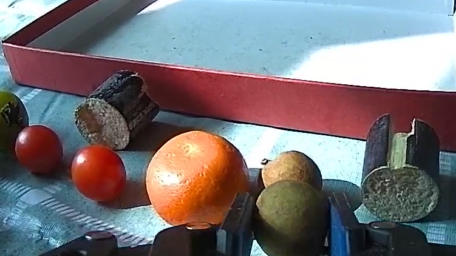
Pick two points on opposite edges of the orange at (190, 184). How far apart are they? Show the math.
Real span: about 4.3 cm
Edge pixels: (160, 218), (229, 142)
Span in pixels = sqrt((229 - 160)^2 + (218 - 142)^2) = 103 px
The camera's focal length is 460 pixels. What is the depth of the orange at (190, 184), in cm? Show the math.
Distance from the camera = focal length * real span / span in pixels = 460 * 4.3 / 103 = 19.2 cm
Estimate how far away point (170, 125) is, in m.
0.256
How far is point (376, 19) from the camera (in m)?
0.366
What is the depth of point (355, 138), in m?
0.236
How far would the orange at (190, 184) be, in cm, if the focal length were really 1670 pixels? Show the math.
Distance from the camera = focal length * real span / span in pixels = 1670 * 4.3 / 103 = 69.7 cm
